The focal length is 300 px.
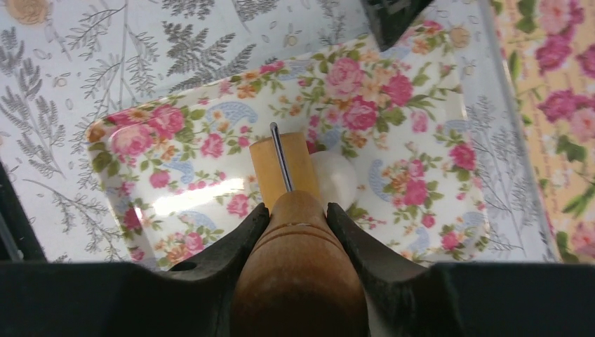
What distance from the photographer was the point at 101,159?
0.771ft

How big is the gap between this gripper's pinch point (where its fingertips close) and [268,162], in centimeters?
5.6

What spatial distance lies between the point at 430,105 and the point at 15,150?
337 millimetres

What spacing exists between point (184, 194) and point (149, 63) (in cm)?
10.5

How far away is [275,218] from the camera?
0.368 ft

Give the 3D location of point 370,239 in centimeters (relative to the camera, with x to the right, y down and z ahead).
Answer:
(2.3, 2.2, 9.8)

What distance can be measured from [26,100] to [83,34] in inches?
2.60

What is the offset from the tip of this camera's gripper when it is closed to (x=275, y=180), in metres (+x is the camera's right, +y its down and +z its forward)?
(-0.015, -0.013, 0.044)

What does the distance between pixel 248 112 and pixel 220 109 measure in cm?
2.2

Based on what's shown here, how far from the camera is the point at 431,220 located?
0.28 metres

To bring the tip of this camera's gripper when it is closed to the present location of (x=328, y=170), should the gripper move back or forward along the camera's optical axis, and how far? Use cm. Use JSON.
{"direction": "forward", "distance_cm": 8.9}

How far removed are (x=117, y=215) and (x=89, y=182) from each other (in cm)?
3.5

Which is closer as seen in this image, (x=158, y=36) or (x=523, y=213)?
(x=158, y=36)

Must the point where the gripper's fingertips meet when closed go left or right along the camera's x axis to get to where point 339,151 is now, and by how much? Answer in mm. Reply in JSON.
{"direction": "right", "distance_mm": 35}

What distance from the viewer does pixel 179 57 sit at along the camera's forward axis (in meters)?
0.23

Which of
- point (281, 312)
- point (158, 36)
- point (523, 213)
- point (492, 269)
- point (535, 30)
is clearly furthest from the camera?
point (523, 213)

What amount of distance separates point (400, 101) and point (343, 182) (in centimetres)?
8.8

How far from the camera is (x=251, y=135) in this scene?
24.9 centimetres

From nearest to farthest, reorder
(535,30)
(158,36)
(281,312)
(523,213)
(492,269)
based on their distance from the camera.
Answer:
(492,269), (281,312), (158,36), (535,30), (523,213)

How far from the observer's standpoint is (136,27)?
0.750 ft

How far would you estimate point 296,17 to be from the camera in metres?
0.24

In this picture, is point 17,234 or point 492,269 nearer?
point 492,269

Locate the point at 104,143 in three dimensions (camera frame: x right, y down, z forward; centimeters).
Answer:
(-15.2, -2.2, 23.5)

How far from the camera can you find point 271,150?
196 mm

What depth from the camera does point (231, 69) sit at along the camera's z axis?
0.793 feet

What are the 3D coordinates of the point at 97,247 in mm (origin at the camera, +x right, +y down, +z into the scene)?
(-167, 62, 248)

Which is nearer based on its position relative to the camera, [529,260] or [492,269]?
[492,269]
